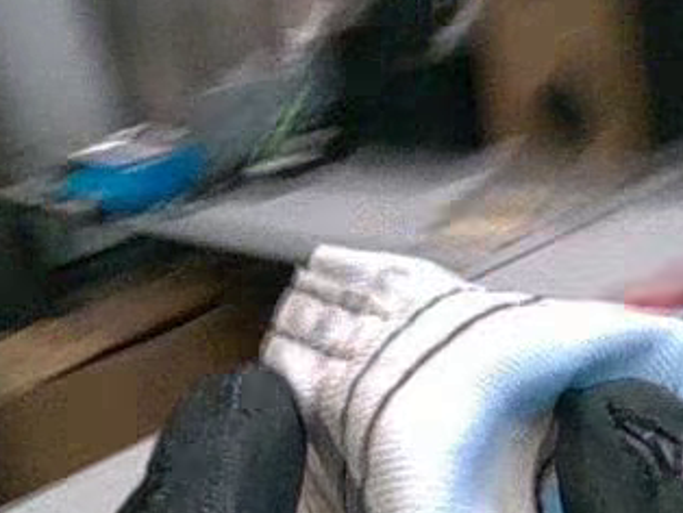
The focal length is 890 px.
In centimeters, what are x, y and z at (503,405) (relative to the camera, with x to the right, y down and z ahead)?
(1.7, 1.6, 9.4)

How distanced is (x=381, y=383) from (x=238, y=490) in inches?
1.19

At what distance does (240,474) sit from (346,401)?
0.029m

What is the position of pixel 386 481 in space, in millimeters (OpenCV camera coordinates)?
(5, 24, 92)

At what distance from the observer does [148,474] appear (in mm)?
76

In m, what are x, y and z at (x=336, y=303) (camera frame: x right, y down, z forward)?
(-0.001, 0.007, 0.123)

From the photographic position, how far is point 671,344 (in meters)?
0.104

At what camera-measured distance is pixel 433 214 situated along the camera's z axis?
0.985 metres

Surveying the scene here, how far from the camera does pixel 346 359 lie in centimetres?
10.8

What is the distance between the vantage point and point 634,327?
100 mm

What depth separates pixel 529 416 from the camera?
95 mm

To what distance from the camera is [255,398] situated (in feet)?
0.290

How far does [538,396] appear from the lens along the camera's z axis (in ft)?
0.314

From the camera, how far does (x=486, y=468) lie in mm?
92
